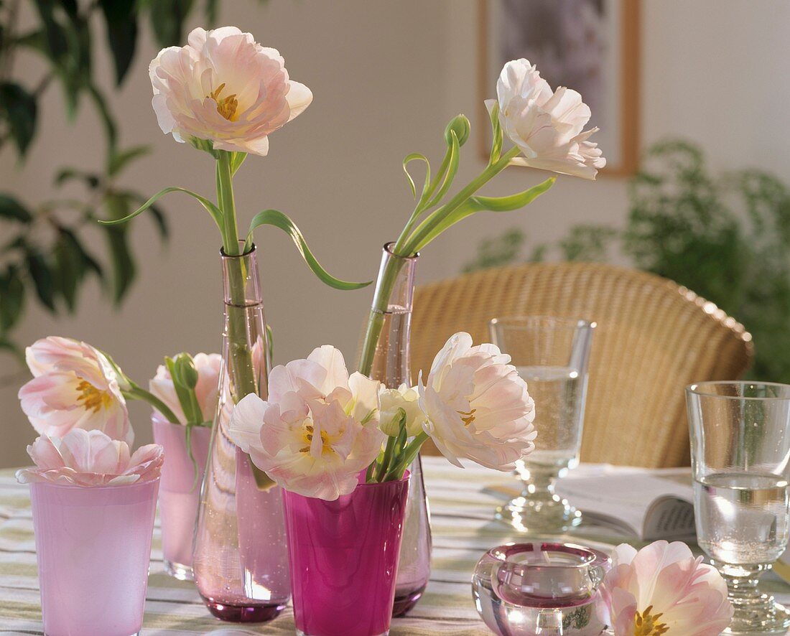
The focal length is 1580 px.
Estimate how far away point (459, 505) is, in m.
1.251
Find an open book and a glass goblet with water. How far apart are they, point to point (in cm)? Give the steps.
Open book: pixel (633, 500), depth ≈ 122.0 cm
Glass goblet with water: pixel (554, 413), depth ≈ 115.5 cm
Offset across the image ≈ 9.9 cm
Depth offset = 122.0 − 115.5 = 6.5 cm
Total distance = √(offset across the image² + depth offset²) = √(9.9² + 6.5²) = 11.8 cm
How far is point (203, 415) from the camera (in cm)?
103.2
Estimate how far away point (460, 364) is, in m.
0.859
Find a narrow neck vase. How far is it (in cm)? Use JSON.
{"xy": [234, 481], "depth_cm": 95.5}
